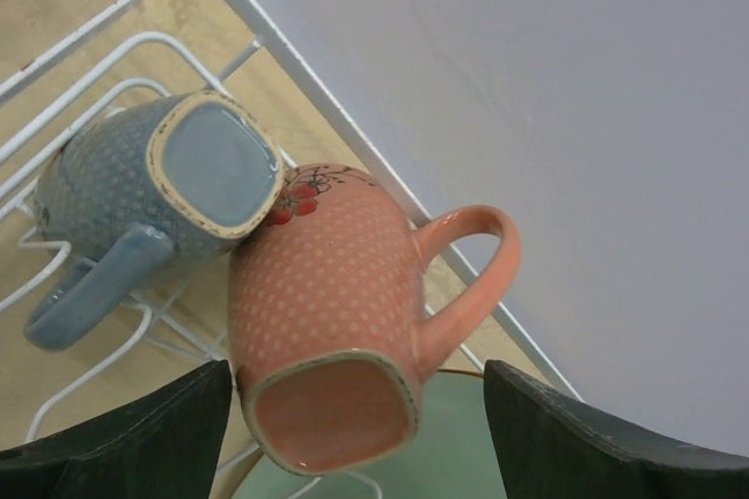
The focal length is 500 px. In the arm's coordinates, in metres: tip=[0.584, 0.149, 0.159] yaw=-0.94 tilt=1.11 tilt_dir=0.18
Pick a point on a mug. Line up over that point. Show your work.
Mug: pixel (339, 347)
Spot straight below the gripper: (356, 365)
Error right in the picture ≈ -0.010 m
Error up in the picture ≈ 0.005 m
Picture right, in the arm's axes = (cos(yaw), sin(yaw)) = (cos(-0.94), sin(-0.94)) = (0.590, -0.808)
Picture up, in the arm's axes = (-sin(yaw), cos(yaw)) = (0.808, 0.590)
Move = error right · picture right + error up · picture up = -0.010 · (0.590, -0.808) + 0.005 · (0.808, 0.590) = (-0.002, 0.011) m
Target = tip + move = (0.584, 0.149) + (-0.002, 0.011) = (0.582, 0.160) m
Length of the move = √((-0.002)² + 0.011²) = 0.011 m
Lined up already (within 0.02 m)? 0.011 < 0.02, so yes
